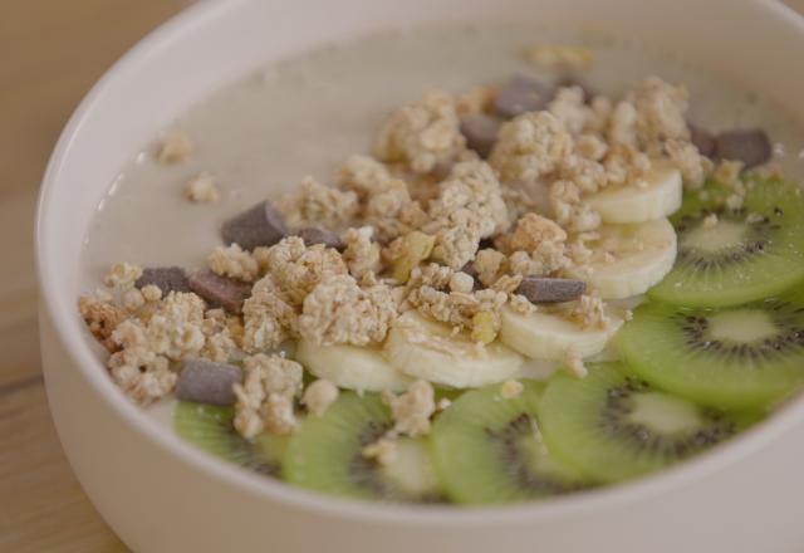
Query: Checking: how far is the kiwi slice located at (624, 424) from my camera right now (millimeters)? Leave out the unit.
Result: 476
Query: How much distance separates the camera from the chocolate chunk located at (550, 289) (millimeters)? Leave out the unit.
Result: 502
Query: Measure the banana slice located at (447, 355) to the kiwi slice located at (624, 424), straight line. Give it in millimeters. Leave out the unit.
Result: 42
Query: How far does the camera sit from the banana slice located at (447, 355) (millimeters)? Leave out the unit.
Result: 485
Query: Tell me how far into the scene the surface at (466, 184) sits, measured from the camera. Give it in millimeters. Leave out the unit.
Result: 534
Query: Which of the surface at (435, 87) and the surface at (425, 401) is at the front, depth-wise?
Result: surface at (425, 401)
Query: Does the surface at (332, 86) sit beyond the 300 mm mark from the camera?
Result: Yes
